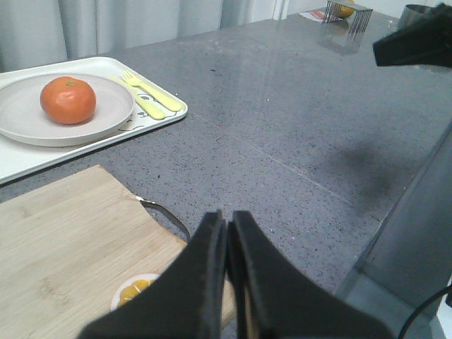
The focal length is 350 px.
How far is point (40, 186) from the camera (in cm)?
40.7
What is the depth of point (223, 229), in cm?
11.7
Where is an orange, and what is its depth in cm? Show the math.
Location: (68, 98)
Edge pixels: (68, 76), (68, 123)
Size in pixels = 123 − 76 = 47 px
True size ≈ 6.8 cm
Depth = focal length × true size ÷ size in pixels = 350 × 6.8 ÷ 47 = 50.6 cm
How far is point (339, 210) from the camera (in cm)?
44.2
